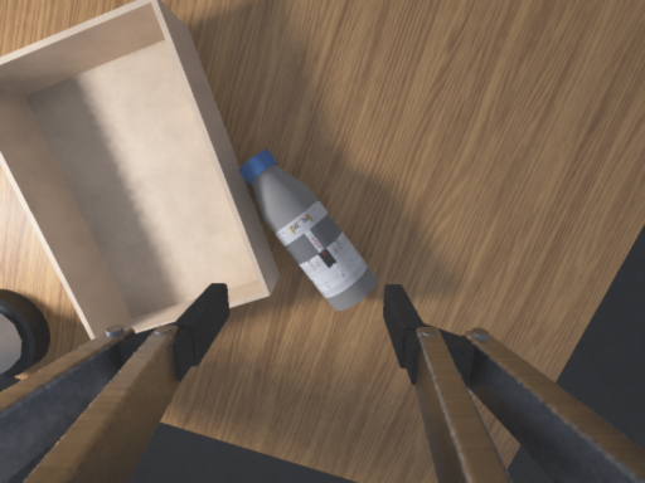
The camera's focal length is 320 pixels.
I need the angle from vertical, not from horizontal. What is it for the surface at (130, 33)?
0°
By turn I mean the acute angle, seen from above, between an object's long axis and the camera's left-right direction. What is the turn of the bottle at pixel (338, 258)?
53°
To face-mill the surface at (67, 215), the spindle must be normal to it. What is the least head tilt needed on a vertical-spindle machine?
90°
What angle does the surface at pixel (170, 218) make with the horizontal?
0°
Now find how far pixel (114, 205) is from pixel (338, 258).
21.2 cm
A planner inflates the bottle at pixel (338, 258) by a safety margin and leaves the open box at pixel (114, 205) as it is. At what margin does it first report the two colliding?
0.5 cm
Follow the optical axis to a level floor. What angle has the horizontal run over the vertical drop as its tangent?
12°
